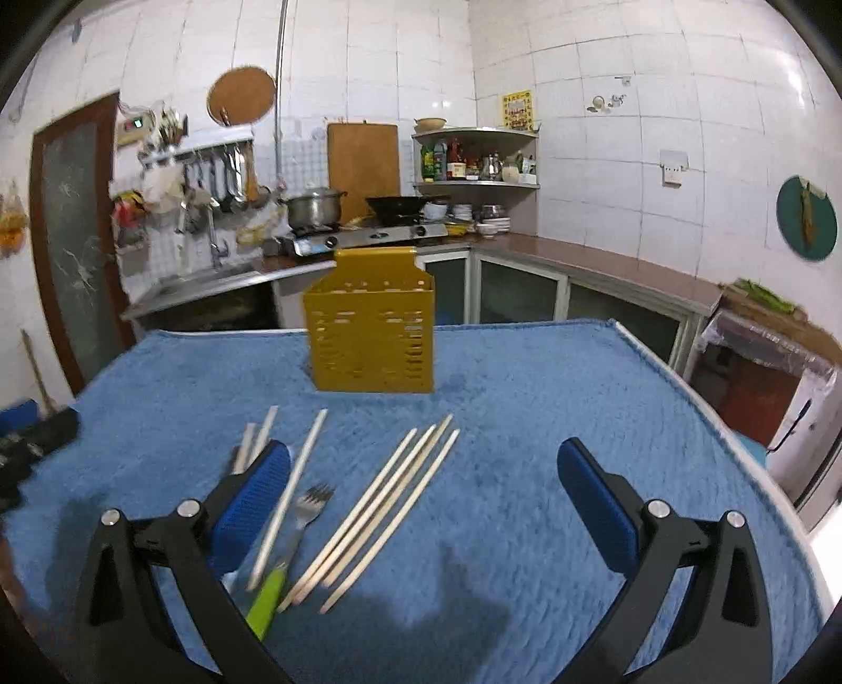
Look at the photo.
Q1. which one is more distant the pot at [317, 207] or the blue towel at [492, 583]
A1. The pot

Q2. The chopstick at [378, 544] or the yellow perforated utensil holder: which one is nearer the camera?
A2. The chopstick

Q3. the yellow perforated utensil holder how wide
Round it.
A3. About 15 centimeters

